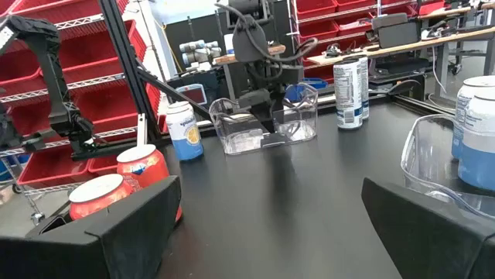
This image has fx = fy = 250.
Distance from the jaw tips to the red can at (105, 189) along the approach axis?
13.4cm
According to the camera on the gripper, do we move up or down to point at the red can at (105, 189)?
down
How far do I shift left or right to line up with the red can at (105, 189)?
left: 16.3cm
